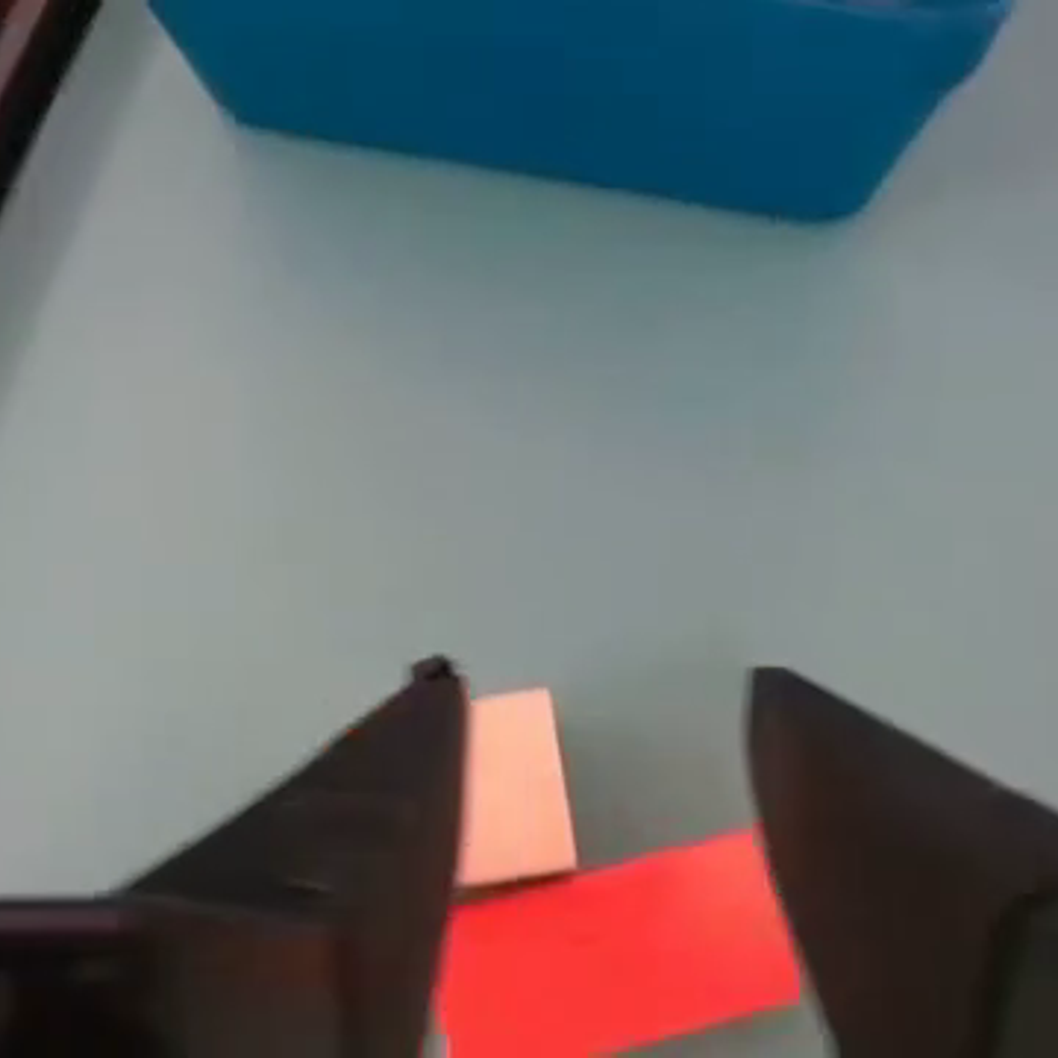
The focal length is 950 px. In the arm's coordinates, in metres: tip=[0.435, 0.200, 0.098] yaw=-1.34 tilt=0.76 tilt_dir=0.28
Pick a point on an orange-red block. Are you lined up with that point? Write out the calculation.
Orange-red block: pixel (624, 938)
Spot straight below the gripper: (602, 803)
Gap right in the image ≈ 0.002 m
Gap up in the image ≈ -0.025 m
Image right, in the arm's axes = (cos(yaw), sin(yaw)) = (cos(-1.34), sin(-1.34)) = (0.229, -0.973)
Image up, in the arm's axes = (-sin(yaw), cos(yaw)) = (0.973, 0.229)
Move = gap right · image right + gap up · image up = 0.002 · (0.229, -0.973) + (-0.025) · (0.973, 0.229) = (-0.024, -0.008) m
Target = tip + move = (0.435, 0.200) + (-0.024, -0.008) = (0.411, 0.192) m
Distance to move = √((-0.024)² + (-0.008)²) = 0.025 m
Lined up (within 0.02 m)? 0.025 ≥ 0.02, so no
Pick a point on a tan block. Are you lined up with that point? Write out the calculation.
Tan block: pixel (515, 792)
Spot straight below the gripper: (602, 803)
Gap right in the image ≈ -0.015 m
Gap up in the image ≈ -0.003 m
Image right, in the arm's axes = (cos(yaw), sin(yaw)) = (cos(-1.34), sin(-1.34)) = (0.229, -0.973)
Image up, in the arm's axes = (-sin(yaw), cos(yaw)) = (0.973, 0.229)
Move = gap right · image right + gap up · image up = -0.015 · (0.229, -0.973) + (-0.003) · (0.973, 0.229) = (-0.006, 0.014) m
Target = tip + move = (0.435, 0.200) + (-0.006, 0.014) = (0.429, 0.214) m
Distance to move = √((-0.006)² + 0.014²) = 0.015 m
Lined up (within 0.02 m)? 0.015 < 0.02, so yes
